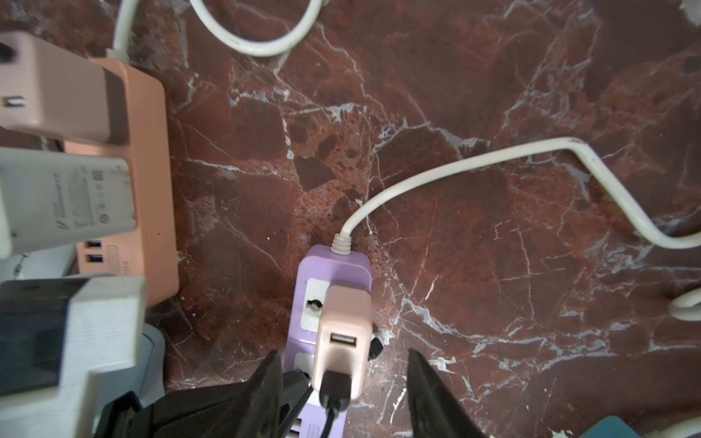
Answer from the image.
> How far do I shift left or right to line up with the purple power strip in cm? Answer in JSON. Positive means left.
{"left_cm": 1.2}
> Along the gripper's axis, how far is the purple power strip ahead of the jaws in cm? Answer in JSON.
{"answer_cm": 6.7}
